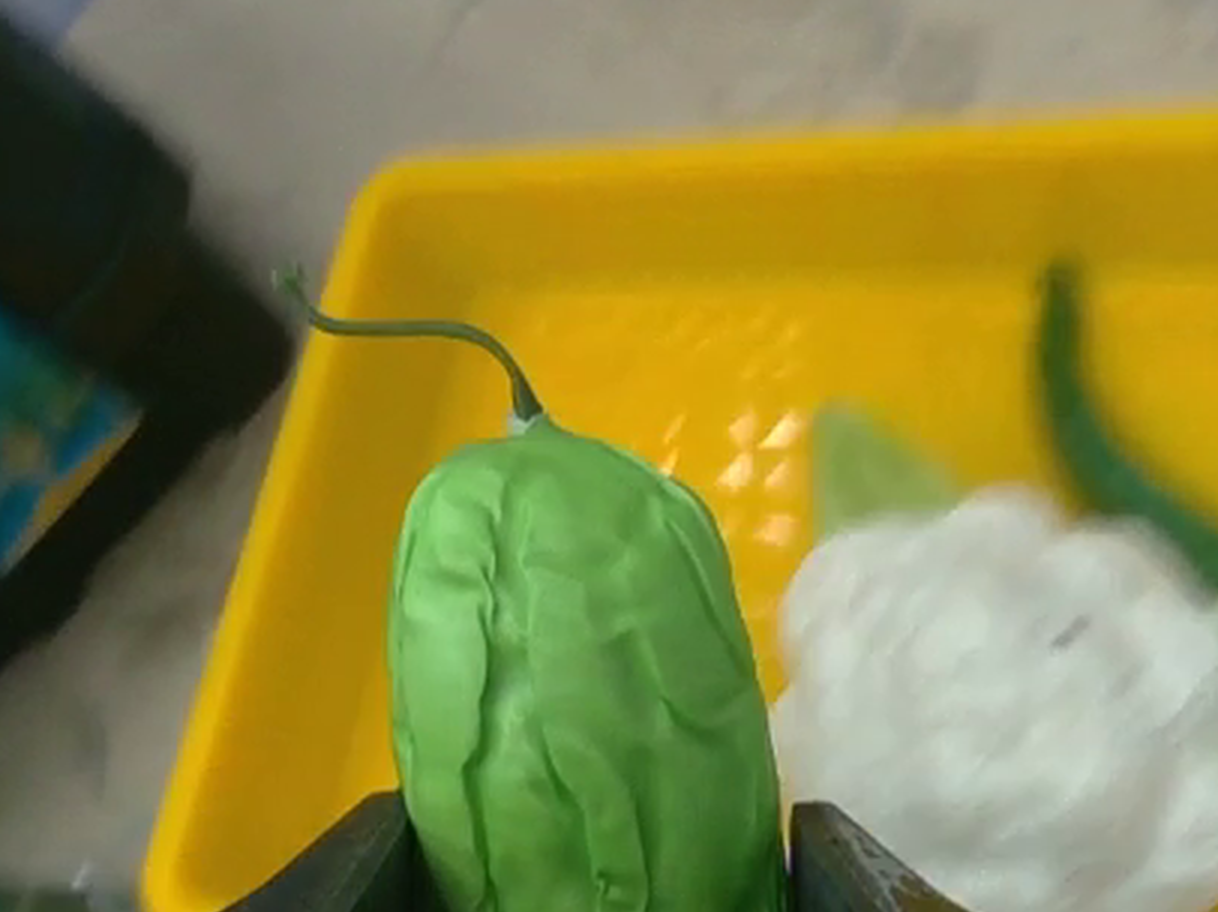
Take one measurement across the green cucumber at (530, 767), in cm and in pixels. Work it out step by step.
True span ≈ 3.8 cm
Edge pixels: (401, 789), (768, 729)
Apparent span = √((768 - 401)² + (789 - 729)²) = 372 px
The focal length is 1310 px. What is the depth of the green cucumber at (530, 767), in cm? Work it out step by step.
Depth = focal length · true span / apparent span = 1310 · 3.8 / 372 = 13.4 cm
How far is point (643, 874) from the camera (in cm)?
12.5
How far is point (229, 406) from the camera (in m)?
0.472
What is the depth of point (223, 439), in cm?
49.0
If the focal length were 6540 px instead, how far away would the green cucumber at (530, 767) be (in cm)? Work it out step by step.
Depth = focal length · true span / apparent span = 6540 · 3.8 / 372 = 66.8 cm
